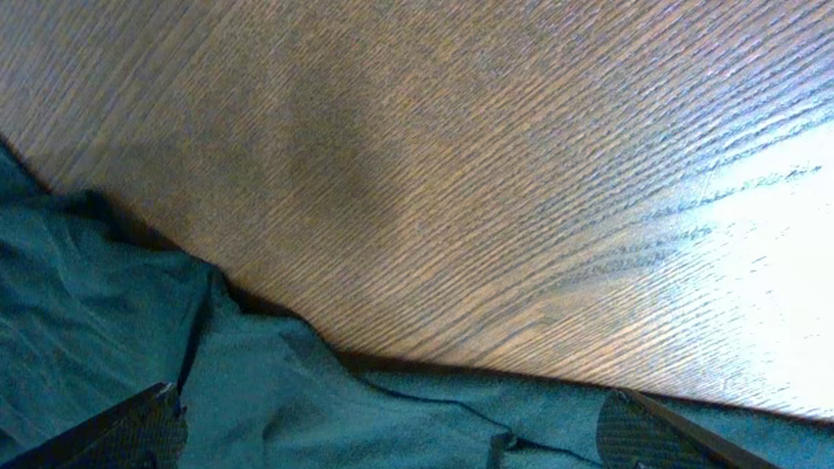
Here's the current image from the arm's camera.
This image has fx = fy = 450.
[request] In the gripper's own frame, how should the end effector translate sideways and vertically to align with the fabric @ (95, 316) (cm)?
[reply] left: 15.2 / down: 5.6
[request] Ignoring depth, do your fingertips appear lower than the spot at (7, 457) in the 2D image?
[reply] no
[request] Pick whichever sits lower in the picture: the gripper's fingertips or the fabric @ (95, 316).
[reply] the gripper's fingertips
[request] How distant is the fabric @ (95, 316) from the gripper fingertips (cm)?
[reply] 20.0
